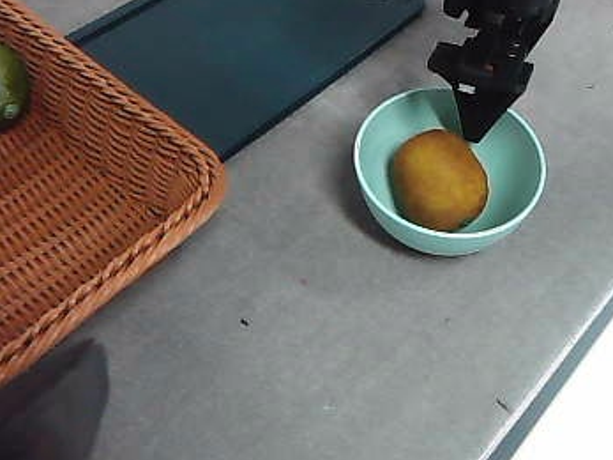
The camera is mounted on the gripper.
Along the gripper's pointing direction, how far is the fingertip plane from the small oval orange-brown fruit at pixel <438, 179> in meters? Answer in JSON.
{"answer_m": 0.362}
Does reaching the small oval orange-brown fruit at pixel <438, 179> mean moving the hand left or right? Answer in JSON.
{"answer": "right"}
